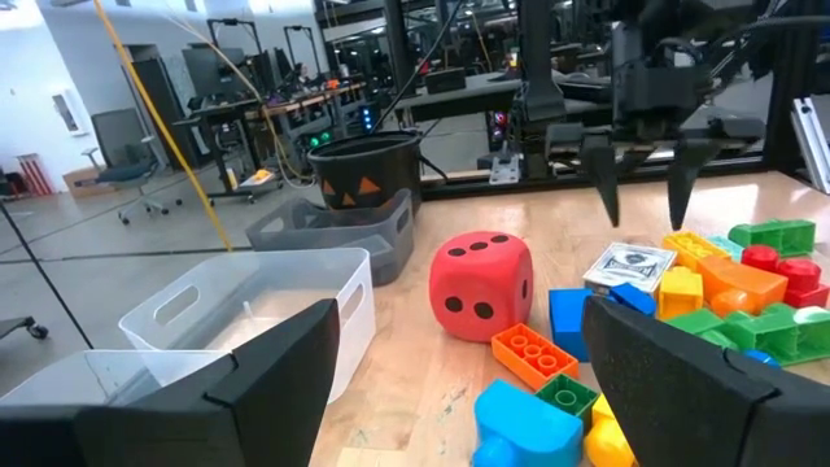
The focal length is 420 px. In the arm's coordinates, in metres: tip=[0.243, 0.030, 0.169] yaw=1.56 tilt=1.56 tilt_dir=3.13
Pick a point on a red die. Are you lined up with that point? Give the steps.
Red die: pixel (479, 282)
Where the gripper would land if lowered straight down: below the picture
Offset right in the picture ≈ 0.024 m
Offset up in the picture ≈ 0.220 m
Picture right, in the arm's axes = (cos(yaw), sin(yaw)) = (cos(1.56), sin(1.56)) = (0.011, 1.000)
Picture up, in the arm's axes = (-sin(yaw), cos(yaw)) = (-1.000, 0.011)
Move = offset right * picture right + offset up * picture up = 0.024 * (0.011, 1.000) + 0.220 * (-1.000, 0.011) = (-0.220, 0.026) m
Target = tip + move = (0.243, 0.030) + (-0.220, 0.026) = (0.023, 0.056) m
Distance to move = sqrt((-0.220)^2 + 0.026^2) = 0.222 m
Lined up (within 0.02 m)? 0.222 >= 0.02, so no
